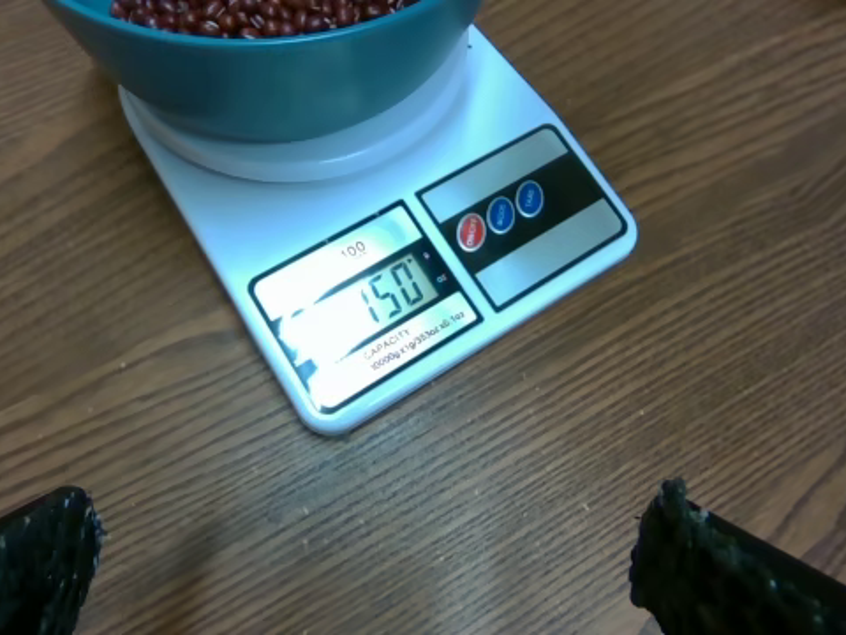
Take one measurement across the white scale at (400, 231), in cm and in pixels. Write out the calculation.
Physical span ≈ 14.9 cm
Opposite edges: (217, 271), (528, 86)
Span in pixels = √((528 − 217)² + (271 − 86)²) = 362 px
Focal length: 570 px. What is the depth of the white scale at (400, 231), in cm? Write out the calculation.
Distance from the camera = focal length × physical span / span in pixels = 570 × 14.9 / 362 = 23.5 cm
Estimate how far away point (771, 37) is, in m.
0.288
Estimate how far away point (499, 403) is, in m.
0.213
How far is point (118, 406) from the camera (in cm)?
20.8
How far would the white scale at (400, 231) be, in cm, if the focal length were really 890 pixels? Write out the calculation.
Distance from the camera = focal length × physical span / span in pixels = 890 × 14.9 / 362 = 36.6 cm
